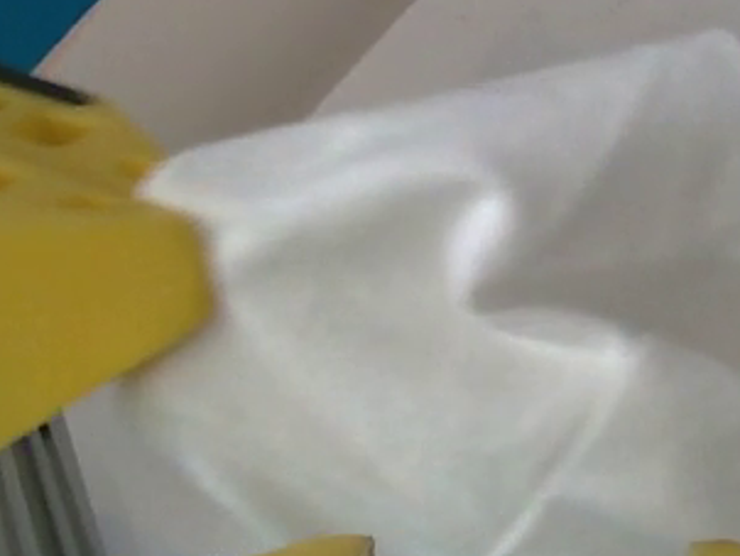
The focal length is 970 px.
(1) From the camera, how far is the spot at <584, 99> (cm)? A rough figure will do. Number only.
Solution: 13
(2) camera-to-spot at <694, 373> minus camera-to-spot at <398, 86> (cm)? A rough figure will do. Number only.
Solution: -47
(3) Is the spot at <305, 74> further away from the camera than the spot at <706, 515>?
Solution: yes
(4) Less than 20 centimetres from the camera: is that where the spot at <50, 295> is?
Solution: yes
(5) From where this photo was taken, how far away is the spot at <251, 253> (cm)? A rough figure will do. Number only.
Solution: 12
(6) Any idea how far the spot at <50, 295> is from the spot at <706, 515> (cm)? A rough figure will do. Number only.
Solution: 9
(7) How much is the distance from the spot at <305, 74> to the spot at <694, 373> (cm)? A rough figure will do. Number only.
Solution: 62
